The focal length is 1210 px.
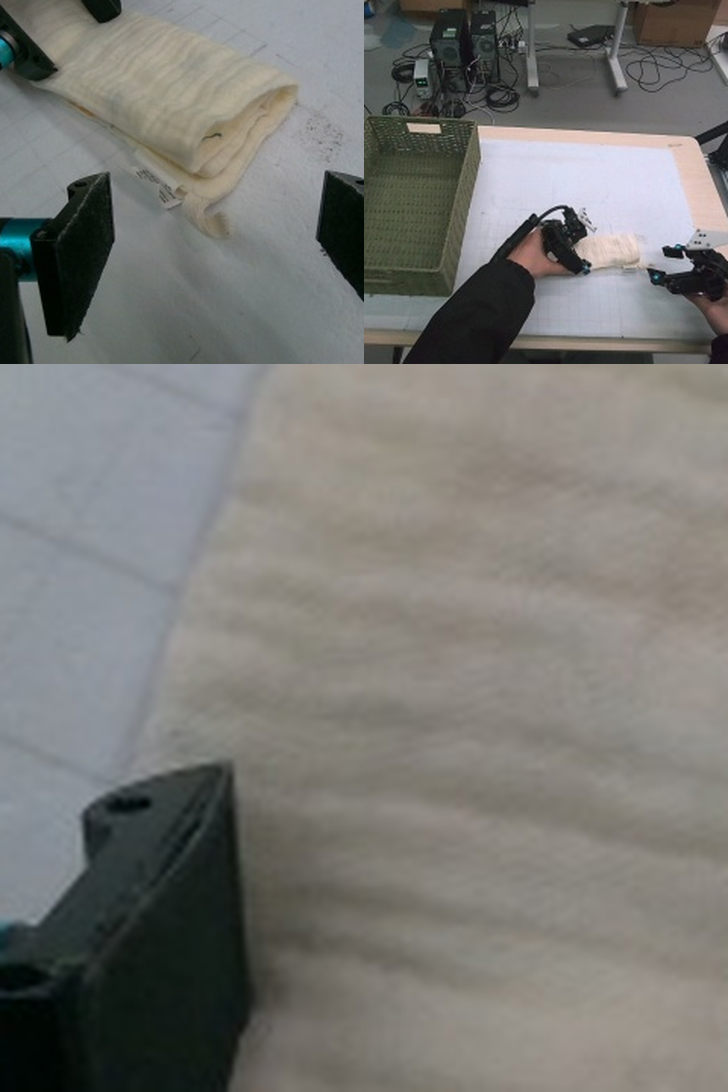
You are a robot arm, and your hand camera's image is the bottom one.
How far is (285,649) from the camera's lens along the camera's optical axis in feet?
0.383

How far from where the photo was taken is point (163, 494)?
0.400ft

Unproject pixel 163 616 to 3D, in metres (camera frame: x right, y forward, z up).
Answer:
(-0.019, 0.118, 0.010)

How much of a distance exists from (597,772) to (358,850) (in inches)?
0.93

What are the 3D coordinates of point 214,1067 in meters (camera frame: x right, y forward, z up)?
(-0.010, 0.084, -0.024)

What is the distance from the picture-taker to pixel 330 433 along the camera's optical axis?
12.4 centimetres

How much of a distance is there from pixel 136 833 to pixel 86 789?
0.106 ft

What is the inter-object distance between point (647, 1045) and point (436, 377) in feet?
0.228

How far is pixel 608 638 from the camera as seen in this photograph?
0.115 metres

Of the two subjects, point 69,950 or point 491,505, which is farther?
point 491,505

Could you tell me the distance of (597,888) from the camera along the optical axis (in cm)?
11.0

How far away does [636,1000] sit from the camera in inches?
4.20

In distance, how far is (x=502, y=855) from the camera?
0.111 m

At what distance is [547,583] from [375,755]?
0.94 inches

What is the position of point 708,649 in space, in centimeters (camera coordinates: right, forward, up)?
(3.3, 11.5, 0.7)

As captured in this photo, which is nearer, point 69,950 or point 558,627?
point 69,950

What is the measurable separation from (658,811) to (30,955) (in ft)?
0.207

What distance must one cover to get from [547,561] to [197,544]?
3.4cm

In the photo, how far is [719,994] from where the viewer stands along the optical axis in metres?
0.107

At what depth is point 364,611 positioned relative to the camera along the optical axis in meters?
0.118
